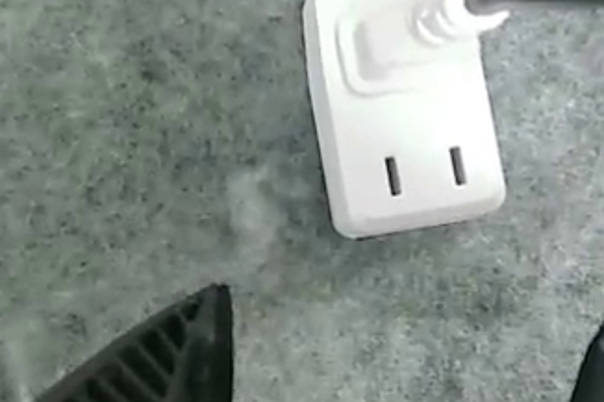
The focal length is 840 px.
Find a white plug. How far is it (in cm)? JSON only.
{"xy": [397, 78], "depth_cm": 14.5}
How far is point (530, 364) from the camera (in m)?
0.166
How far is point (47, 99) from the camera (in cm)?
16.3
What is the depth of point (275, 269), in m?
0.163
